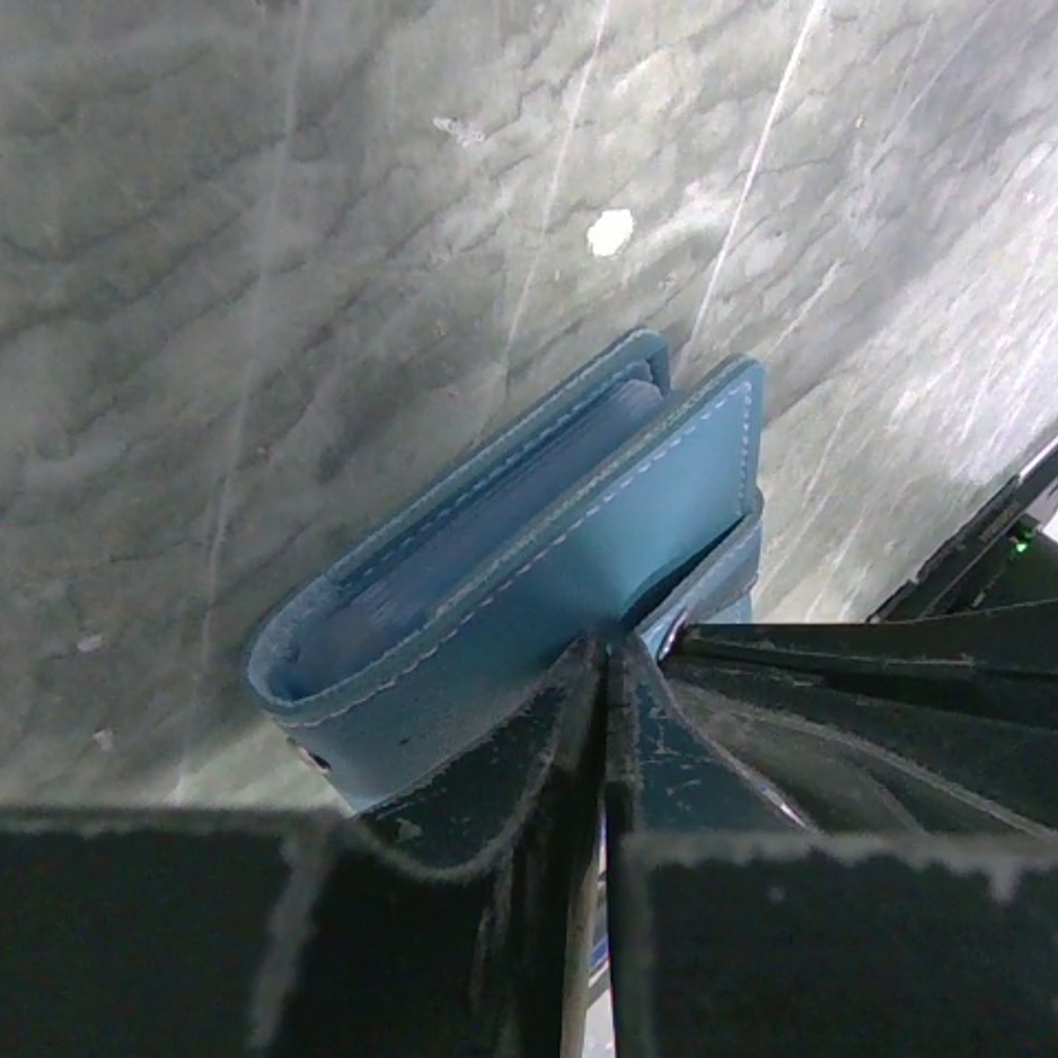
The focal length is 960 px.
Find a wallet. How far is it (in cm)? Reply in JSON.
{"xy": [580, 534], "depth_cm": 12.4}
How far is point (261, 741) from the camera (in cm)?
12.7
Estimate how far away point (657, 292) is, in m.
0.136
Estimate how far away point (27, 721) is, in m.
0.097
